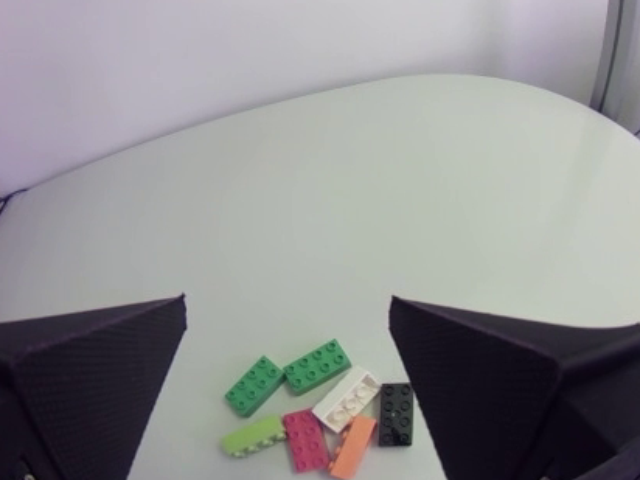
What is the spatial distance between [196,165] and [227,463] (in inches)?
19.77

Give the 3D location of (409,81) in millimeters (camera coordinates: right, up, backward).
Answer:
(185, 314, -646)

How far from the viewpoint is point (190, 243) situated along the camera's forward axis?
501 mm

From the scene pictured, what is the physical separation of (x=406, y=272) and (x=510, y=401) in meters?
0.351

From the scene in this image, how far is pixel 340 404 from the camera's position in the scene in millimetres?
311

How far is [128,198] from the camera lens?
607 mm

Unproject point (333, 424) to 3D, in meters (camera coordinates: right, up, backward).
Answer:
(0.015, -0.177, -0.307)

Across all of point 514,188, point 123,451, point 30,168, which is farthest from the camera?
point 30,168

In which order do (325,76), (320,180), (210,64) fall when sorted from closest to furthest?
(320,180), (210,64), (325,76)

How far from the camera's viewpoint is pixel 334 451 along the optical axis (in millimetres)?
300

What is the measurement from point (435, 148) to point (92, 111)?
2.354 feet

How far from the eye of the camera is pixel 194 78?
0.630 m

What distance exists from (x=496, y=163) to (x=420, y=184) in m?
0.128

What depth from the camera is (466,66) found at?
0.666 meters

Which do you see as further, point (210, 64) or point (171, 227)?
point (210, 64)

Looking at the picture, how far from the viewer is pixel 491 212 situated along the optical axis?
1.406ft

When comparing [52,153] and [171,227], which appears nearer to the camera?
[171,227]

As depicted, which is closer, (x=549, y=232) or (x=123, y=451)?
(x=123, y=451)

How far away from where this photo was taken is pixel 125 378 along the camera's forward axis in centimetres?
7.3

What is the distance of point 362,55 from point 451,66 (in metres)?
0.204

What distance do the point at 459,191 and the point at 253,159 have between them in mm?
340

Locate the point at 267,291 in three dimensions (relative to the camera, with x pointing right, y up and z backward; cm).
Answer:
(-6.3, -6.3, -42.7)

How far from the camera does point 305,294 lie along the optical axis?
0.415 meters
